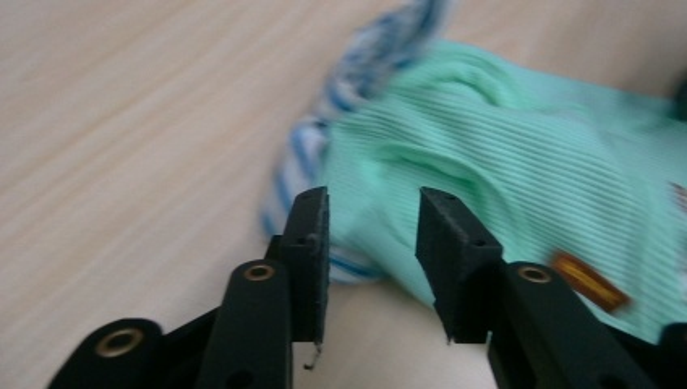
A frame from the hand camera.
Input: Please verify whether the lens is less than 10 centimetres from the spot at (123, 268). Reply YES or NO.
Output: NO
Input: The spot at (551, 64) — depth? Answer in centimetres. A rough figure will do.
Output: 20 centimetres or so.
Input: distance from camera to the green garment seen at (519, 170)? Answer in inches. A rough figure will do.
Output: The green garment seen at (519, 170) sits about 6 inches away.
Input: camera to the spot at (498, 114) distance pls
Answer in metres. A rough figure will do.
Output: 0.16 metres.
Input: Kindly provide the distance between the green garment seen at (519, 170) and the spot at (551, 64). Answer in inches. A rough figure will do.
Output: They're about 4 inches apart.
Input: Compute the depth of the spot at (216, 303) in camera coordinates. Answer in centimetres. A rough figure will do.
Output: 14 centimetres, roughly.
